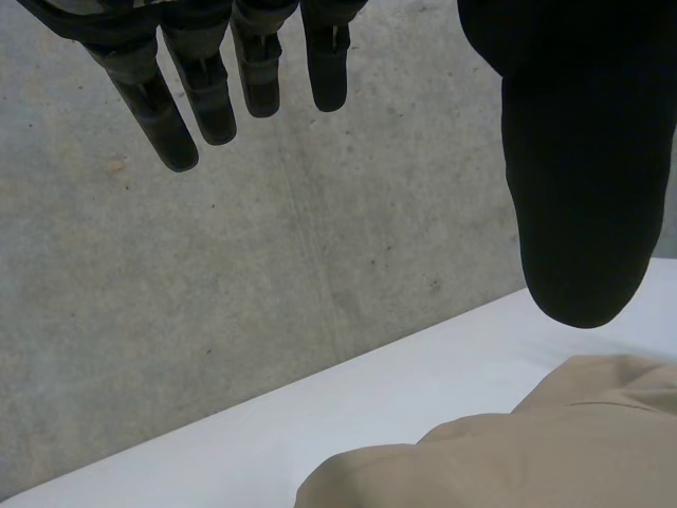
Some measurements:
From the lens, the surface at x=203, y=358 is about 660 mm away.
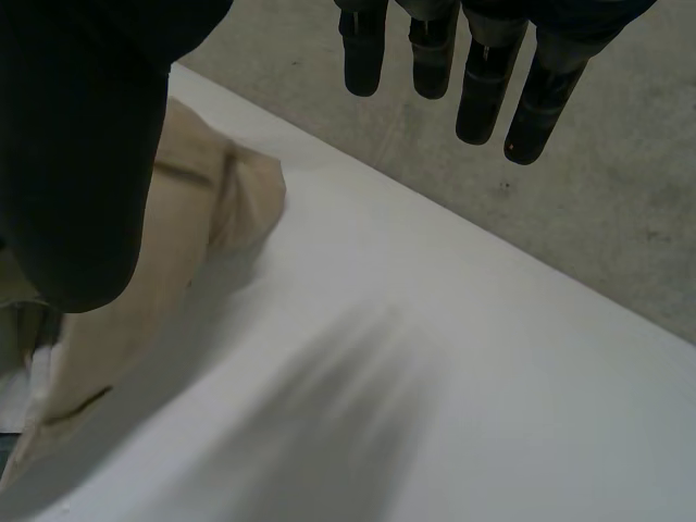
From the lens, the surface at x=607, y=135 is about 571 mm away.
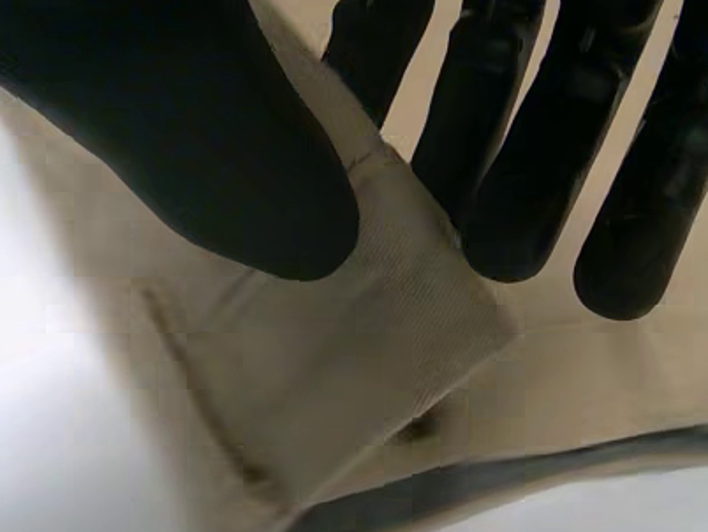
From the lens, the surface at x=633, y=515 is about 213 mm away.
